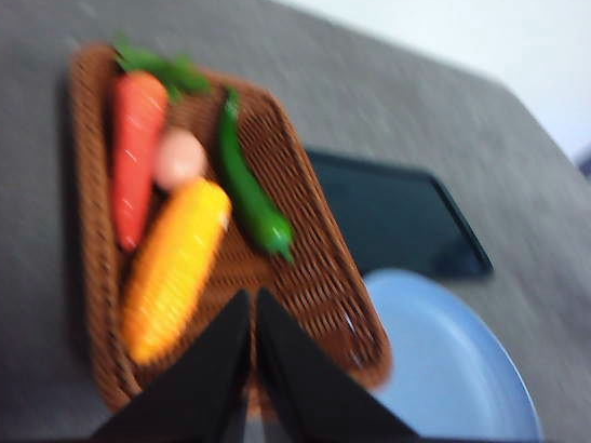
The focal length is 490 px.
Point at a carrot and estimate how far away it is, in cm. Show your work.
Location: (134, 168)
Edge pixels: (138, 244), (141, 72)
Span in the image = √((141 - 138)² + (244 - 72)²) = 172 px
Real span ≈ 13.3 cm
Depth = focal length · real span / span in the image = 490 · 13.3 / 172 = 37.9 cm
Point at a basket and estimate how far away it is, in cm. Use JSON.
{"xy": [321, 292], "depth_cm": 36.9}
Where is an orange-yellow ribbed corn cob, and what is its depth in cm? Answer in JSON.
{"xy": [175, 268], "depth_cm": 30.2}
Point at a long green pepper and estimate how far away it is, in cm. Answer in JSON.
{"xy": [252, 195], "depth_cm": 40.1}
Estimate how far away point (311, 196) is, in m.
0.41
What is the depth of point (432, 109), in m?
0.82
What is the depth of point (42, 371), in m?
0.28
